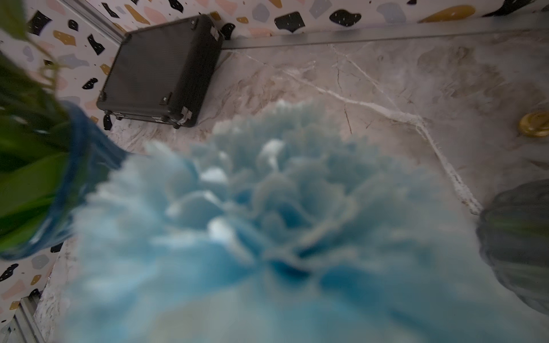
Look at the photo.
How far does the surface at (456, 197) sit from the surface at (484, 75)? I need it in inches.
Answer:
5.5 in
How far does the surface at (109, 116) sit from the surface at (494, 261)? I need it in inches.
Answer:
33.8 in
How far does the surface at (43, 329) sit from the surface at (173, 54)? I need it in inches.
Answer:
26.0 in
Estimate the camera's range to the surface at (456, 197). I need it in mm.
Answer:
205 mm
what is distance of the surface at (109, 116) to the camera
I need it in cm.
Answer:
60.4 cm
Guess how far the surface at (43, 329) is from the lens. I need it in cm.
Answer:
44.8 cm
